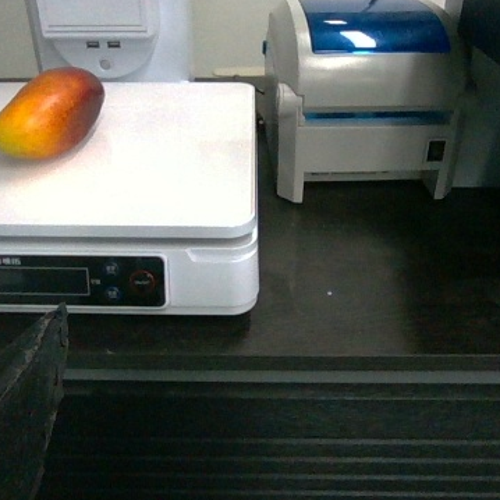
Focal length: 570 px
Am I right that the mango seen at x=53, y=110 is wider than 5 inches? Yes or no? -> no
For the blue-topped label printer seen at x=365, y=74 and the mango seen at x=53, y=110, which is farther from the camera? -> blue-topped label printer
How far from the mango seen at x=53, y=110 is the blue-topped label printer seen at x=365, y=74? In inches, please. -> 10.3
